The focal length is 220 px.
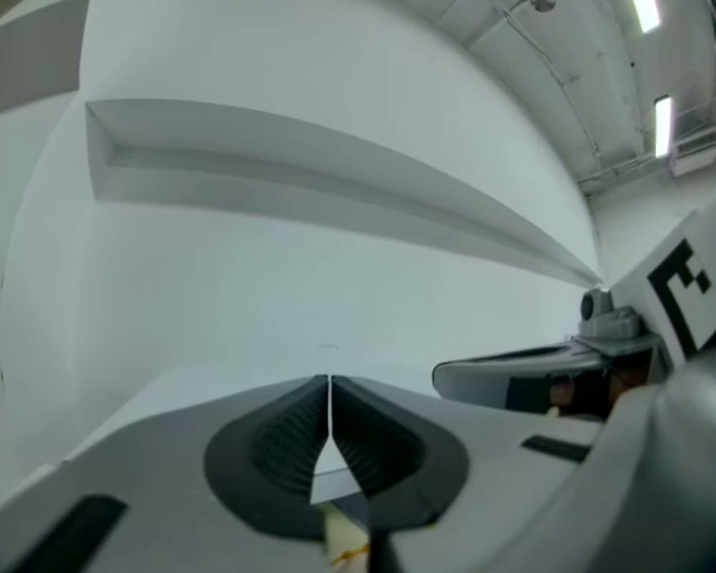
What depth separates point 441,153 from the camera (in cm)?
52.1

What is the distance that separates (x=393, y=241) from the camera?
608 mm

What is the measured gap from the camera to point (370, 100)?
1.401 ft

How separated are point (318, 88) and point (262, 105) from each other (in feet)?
0.488

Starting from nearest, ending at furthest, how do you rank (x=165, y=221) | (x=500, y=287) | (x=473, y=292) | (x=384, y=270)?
(x=165, y=221) → (x=384, y=270) → (x=473, y=292) → (x=500, y=287)

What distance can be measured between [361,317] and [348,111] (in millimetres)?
483

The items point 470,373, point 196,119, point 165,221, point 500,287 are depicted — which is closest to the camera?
point 470,373

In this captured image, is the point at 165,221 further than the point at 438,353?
No

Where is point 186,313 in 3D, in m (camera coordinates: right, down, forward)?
(-0.336, 0.058, 0.351)

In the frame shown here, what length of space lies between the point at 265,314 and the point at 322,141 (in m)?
0.395

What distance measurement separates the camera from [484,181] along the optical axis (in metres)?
0.615

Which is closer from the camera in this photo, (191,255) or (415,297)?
(191,255)

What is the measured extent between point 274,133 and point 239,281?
0.323m

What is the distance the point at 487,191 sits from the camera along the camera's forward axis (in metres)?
0.613

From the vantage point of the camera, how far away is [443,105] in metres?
0.593

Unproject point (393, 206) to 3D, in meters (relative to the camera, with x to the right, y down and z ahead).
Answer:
(0.109, -0.238, 0.624)

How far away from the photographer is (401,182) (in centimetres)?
57.4

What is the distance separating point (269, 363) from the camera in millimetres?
420

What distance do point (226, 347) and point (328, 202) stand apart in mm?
416

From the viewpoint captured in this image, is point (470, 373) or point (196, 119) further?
point (196, 119)

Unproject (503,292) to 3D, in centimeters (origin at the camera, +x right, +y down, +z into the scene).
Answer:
(63.8, 3.5, 87.3)

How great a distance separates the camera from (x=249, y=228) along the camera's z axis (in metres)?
0.428

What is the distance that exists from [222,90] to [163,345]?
512 millimetres
